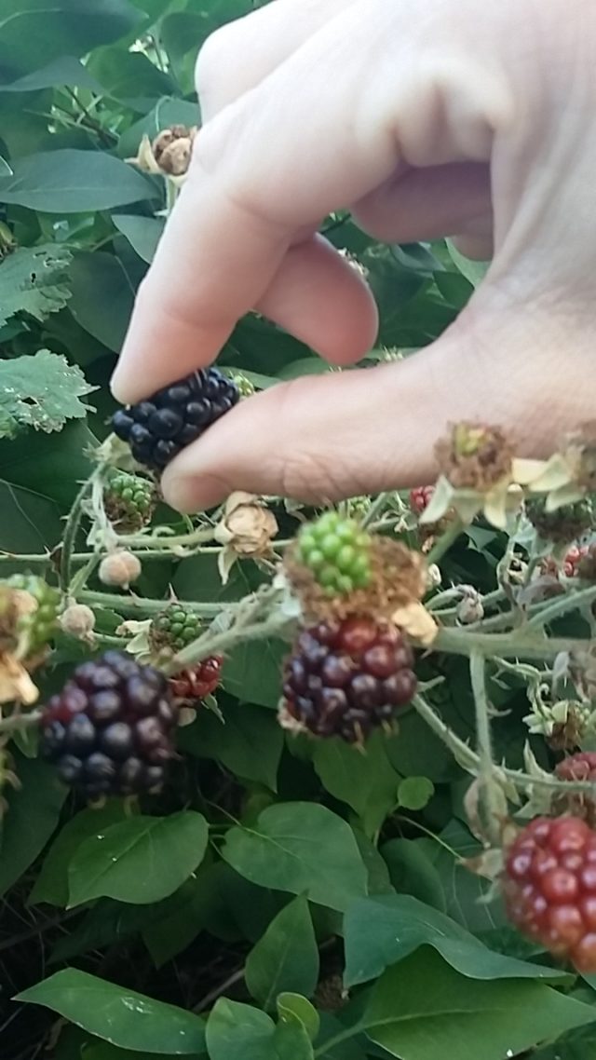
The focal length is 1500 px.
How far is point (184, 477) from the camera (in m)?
0.261
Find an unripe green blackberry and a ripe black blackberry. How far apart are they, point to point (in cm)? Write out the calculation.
Unripe green blackberry: pixel (336, 553), depth ≈ 21.3 cm
Ripe black blackberry: pixel (111, 727), depth ≈ 21.2 cm
Difference across the image ≈ 4.0 cm
Depth difference = 21.3 − 21.2 = 0.1 cm
Total distance = √(difference across the image² + depth difference²) = √(4.0² + 0.1²) = 4.0 cm
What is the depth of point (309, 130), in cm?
23.7
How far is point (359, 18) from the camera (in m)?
0.237
